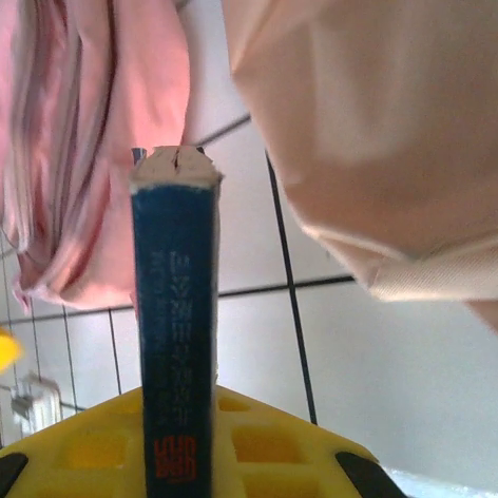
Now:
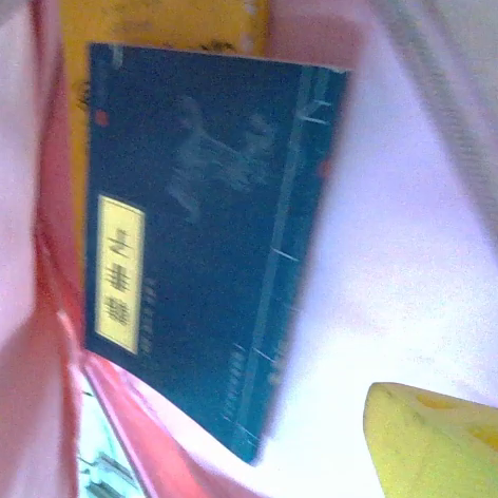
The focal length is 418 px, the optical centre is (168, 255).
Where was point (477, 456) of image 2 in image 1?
on the gripper
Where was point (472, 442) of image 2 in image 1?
on the gripper
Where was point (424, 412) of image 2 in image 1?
on the gripper
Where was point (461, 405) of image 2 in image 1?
on the gripper
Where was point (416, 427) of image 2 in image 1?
on the gripper
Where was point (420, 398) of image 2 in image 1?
on the gripper
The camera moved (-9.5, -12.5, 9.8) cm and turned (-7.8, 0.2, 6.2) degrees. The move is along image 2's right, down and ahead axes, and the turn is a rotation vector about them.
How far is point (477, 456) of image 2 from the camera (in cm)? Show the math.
In image 1: it moves with the camera, so can't triangulate
Depth by eye ≈ 6.1 cm
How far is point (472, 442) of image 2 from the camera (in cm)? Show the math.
In image 1: it moves with the camera, so can't triangulate
Depth by eye ≈ 6.4 cm
